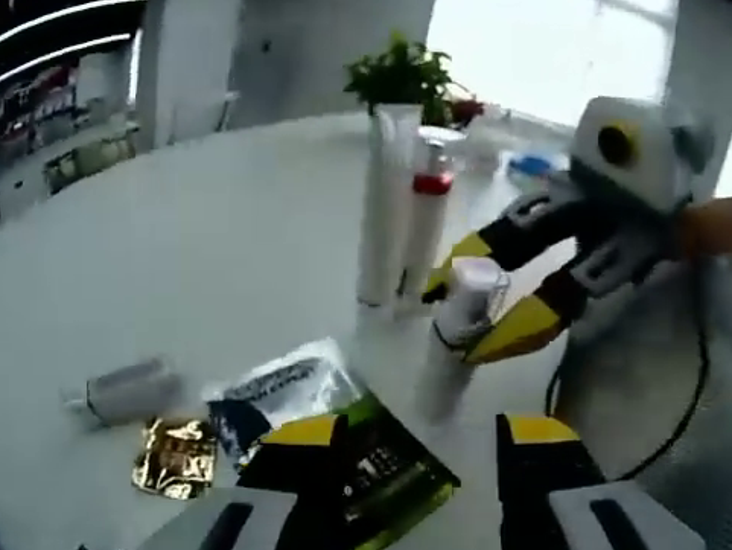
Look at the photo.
[INFO] deeper of point [375, 63] and point [200, 331]: point [375, 63]
[INFO] direct distance point [385, 162]–point [560, 102]: 230.4 cm
[INFO] Distance (point [548, 47], point [464, 19]): 64.6 cm
[INFO] distance between point [653, 136] and point [200, 331]: 35.6 cm
[INFO] additional distance point [560, 102] beyond point [653, 136]: 161.3 cm
[INFO] sensor-to-point [464, 19] distance: 173.5 cm
[INFO] point [385, 162] or point [548, 47] nearer camera: point [385, 162]
